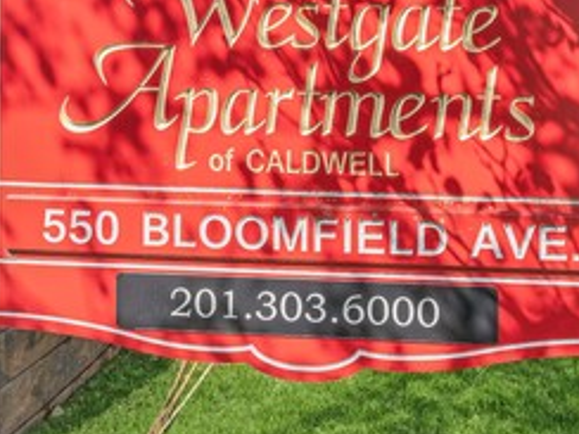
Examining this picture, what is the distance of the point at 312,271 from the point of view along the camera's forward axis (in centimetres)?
198

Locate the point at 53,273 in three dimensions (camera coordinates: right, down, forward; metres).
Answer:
(-0.63, 0.15, 2.00)

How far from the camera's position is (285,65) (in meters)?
1.98

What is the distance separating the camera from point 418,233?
6.46ft

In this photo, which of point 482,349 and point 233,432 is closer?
point 482,349

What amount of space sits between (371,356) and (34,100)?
1.10 meters

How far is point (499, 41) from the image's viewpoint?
195 centimetres

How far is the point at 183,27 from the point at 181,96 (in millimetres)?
182

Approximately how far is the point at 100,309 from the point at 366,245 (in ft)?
2.33

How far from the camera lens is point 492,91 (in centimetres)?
195

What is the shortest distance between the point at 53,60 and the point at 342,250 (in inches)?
35.9

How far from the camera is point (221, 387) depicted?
534cm

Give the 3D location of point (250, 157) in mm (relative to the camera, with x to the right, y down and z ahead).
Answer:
(-106, -157, 1984)

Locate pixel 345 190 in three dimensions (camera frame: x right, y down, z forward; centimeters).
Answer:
(14, -7, 199)

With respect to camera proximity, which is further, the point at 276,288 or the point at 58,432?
the point at 58,432

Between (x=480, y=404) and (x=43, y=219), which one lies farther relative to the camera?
(x=480, y=404)

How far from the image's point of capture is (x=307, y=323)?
1.99 metres

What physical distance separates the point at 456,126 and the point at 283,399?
3456mm

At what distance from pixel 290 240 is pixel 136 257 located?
41cm

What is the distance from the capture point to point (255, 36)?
77.4 inches

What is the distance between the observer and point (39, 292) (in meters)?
2.00
